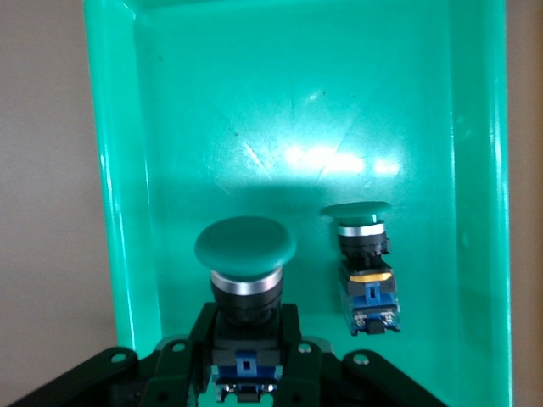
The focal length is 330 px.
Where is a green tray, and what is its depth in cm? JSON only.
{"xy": [276, 109], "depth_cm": 22.3}
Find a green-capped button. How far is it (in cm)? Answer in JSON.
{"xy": [243, 248], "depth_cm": 12.3}
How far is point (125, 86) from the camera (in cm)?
21.9
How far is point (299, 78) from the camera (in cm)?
22.0
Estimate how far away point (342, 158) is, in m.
0.222
